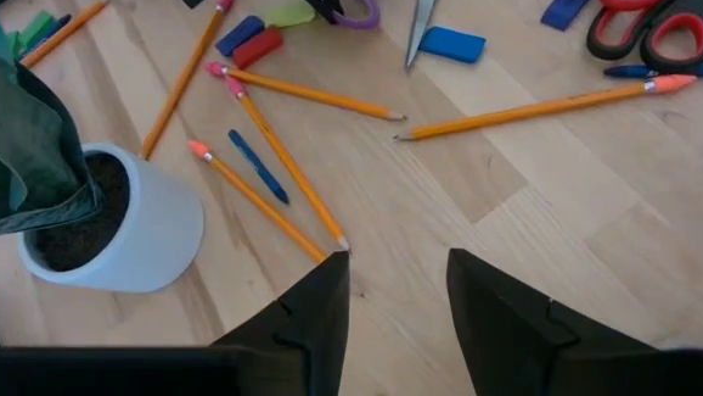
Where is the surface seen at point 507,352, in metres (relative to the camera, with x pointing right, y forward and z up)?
(0.029, 0.071, -0.028)

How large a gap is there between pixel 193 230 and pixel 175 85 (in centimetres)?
14.8

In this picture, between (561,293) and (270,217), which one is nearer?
(561,293)

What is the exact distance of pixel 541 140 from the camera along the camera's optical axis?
27.1cm

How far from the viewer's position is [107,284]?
0.271 m

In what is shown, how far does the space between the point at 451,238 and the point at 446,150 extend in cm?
6.5

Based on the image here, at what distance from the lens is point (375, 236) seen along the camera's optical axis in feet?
0.918

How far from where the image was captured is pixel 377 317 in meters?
0.262

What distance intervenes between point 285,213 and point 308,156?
0.049 meters

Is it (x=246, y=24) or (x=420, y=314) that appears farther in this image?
(x=246, y=24)

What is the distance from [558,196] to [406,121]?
12.0 centimetres

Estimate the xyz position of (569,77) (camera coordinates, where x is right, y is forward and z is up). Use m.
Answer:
(0.158, 0.280, 0.087)

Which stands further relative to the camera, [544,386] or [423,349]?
[423,349]

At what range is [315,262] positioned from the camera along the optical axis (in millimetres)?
285

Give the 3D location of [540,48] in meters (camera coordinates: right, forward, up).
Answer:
(0.143, 0.293, 0.113)

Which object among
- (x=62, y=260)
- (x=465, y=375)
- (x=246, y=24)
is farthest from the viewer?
(x=246, y=24)

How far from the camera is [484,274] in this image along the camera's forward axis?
0.086m

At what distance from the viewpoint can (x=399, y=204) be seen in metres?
0.283

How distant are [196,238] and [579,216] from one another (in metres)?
0.276

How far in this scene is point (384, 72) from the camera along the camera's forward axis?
32.0 centimetres

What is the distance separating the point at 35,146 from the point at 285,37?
0.226m

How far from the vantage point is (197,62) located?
0.375 meters

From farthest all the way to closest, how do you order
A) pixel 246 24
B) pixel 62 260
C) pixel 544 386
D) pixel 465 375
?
1. pixel 246 24
2. pixel 62 260
3. pixel 465 375
4. pixel 544 386
